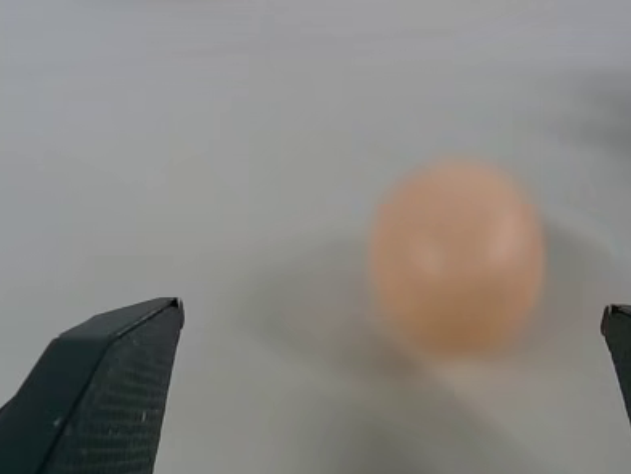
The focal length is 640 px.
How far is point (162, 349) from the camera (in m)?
0.094
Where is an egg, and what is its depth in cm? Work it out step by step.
Pixel: (456, 256)
Opposite edges: (370, 259), (545, 259)
Size in the image = 545 - 370 = 175 px
Real size ≈ 4.2 cm
Distance = focal length · real size / size in the image = 640 · 4.2 / 175 = 15.4 cm
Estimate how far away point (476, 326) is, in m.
0.143
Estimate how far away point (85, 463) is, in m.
0.066
